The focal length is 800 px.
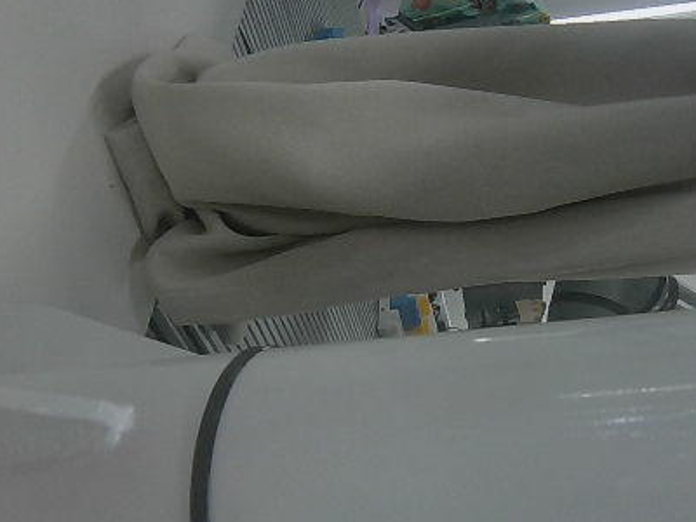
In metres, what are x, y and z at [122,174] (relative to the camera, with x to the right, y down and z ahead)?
(-0.181, -0.069, 0.665)

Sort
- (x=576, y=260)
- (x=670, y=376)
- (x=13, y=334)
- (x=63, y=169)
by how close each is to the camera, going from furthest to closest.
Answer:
(x=576, y=260)
(x=63, y=169)
(x=13, y=334)
(x=670, y=376)

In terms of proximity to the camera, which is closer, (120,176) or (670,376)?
(670,376)

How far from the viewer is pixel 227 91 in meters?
0.605

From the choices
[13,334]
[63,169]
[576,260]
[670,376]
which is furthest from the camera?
[576,260]

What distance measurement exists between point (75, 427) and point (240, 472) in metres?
0.066

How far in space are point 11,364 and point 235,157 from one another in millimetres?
243

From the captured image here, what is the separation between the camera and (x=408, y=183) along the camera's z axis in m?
0.613

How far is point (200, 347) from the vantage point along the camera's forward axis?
2.587 feet

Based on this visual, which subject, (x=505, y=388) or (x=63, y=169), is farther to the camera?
(x=63, y=169)

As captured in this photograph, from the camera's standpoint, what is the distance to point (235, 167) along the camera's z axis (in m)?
0.621

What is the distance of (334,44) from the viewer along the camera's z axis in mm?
689

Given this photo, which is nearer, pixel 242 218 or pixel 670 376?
pixel 670 376

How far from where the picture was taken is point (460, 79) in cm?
67.4

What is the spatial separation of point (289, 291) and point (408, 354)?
1.181 feet

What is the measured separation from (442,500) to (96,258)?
420 millimetres

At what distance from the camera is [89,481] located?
0.304 m

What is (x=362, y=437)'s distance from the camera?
285mm

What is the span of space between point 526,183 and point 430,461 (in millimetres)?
378

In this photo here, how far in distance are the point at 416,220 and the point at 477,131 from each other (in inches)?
3.37

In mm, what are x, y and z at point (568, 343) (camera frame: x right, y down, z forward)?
(82, 31, 295)

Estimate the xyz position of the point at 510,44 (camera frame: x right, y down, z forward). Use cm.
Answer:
(13.8, -18.4, 67.2)

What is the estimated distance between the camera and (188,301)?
0.666m
